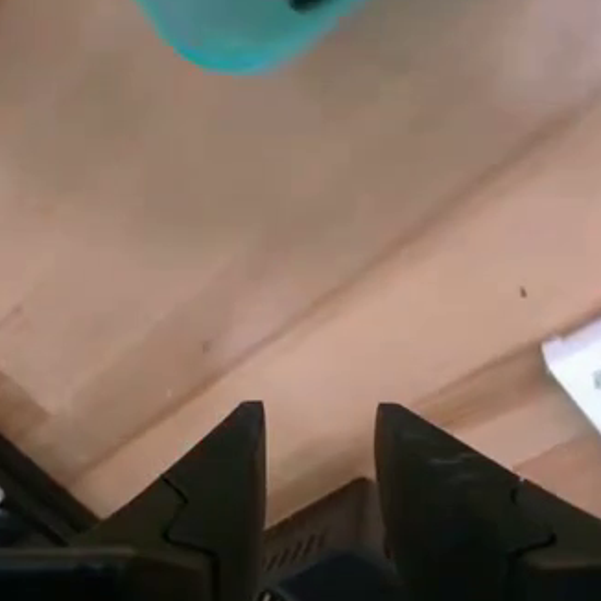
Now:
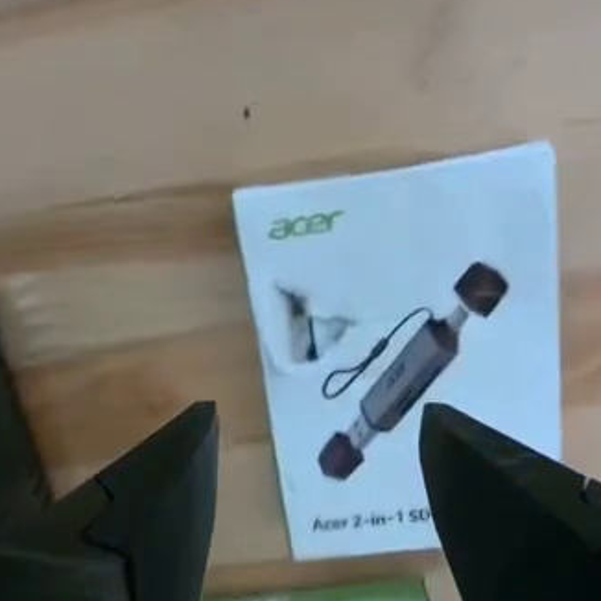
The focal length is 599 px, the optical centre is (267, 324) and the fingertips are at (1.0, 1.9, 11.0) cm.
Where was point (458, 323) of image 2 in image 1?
out of view
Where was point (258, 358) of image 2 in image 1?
out of view
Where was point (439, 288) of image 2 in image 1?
out of view
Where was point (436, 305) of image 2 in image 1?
out of view
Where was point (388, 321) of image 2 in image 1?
out of view
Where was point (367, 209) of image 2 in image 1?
out of view
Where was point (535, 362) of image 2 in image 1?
out of view
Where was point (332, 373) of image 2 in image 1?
out of view
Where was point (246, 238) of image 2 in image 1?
[575, 393]
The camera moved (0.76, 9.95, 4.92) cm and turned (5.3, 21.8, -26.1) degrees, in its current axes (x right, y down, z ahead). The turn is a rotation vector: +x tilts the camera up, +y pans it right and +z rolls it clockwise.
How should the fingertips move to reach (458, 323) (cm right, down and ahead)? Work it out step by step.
Same point in image 1: out of view, so can't triangulate
Estimated depth ≈ 19.4 cm
Right of the camera = (x - centre x) * depth / focal length = (458 - 267) * 19.4 / 599 = 6.2 cm
Down from the camera = (y - centre y) * depth / focal length = (323 - 324) * 19.4 / 599 = 0.0 cm
Offset = (right, down, depth) - fingertips = (6.2, 0.0, 19.4) - (1.0, 1.9, 11.0) = (5.2, -1.9, 8.4) cm
If I closed now, would that point be between the fingertips? no
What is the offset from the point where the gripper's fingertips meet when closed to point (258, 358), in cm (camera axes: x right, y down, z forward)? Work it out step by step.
Same point in image 1: out of view, so can't triangulate
Estimated depth ≈ 21.1 cm
Right of the camera = (x - centre x) * depth / focal length = (258 - 267) * 21.1 / 599 = -0.3 cm
Down from the camera = (y - centre y) * depth / focal length = (358 - 324) * 21.1 / 599 = 1.2 cm
Offset = (right, down, depth) - fingertips = (-0.3, 1.2, 21.1) - (1.0, 1.9, 11.0) = (-1.3, -0.7, 10.1) cm
If I closed now, would that point be between the fingertips? no
